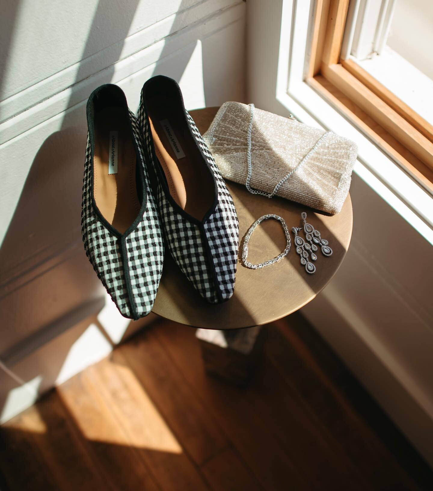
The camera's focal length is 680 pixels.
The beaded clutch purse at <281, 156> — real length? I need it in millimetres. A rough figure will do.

166

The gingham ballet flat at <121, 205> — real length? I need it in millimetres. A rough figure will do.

241

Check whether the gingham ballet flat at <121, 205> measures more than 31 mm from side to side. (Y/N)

Y

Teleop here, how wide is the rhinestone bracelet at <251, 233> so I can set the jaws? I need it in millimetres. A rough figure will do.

63

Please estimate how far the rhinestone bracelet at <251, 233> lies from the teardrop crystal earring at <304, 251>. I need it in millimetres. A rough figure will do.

60

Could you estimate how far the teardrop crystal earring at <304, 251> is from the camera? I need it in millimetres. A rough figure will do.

713

